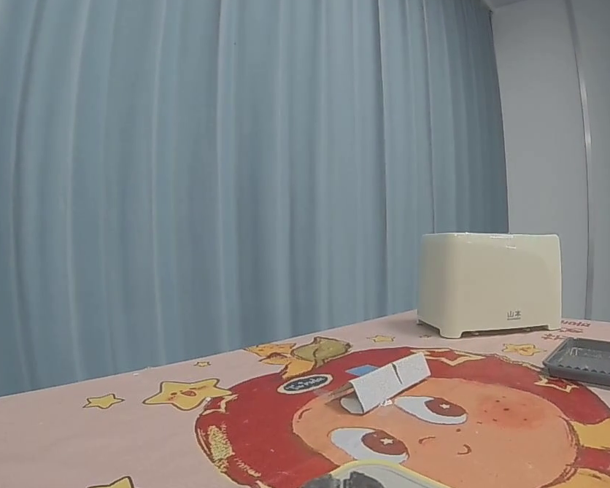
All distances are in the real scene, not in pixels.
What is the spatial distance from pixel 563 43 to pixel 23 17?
3.067 meters

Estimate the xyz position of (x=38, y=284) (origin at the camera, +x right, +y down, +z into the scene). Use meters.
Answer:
(-0.591, 0.076, 0.740)

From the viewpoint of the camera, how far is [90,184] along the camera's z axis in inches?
31.73

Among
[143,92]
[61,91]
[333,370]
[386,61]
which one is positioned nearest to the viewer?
[333,370]

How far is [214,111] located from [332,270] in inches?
25.90

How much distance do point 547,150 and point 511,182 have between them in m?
0.357

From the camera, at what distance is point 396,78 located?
1.660m

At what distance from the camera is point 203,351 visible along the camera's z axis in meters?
0.980

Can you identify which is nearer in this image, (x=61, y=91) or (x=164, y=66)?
(x=61, y=91)

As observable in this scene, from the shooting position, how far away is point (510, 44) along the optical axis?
2537 mm

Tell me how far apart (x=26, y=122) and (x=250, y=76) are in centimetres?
64.3

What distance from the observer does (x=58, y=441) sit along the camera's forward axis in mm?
228

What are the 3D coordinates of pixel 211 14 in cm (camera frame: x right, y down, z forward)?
(-28.0, -68.4, 103.5)

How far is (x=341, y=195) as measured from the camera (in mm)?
1376

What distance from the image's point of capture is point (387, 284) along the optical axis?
1.555 meters

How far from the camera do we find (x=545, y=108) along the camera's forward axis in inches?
93.58

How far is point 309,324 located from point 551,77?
2.541m

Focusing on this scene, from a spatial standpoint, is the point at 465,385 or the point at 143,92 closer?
the point at 465,385

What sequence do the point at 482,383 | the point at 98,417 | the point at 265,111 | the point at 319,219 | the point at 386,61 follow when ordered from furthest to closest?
the point at 386,61 → the point at 319,219 → the point at 265,111 → the point at 482,383 → the point at 98,417

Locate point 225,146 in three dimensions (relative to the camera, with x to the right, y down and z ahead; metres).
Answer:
(-0.227, -0.278, 1.060)

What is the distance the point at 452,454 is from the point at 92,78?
3.272 feet

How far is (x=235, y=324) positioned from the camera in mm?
1054

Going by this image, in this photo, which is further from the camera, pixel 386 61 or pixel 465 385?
pixel 386 61
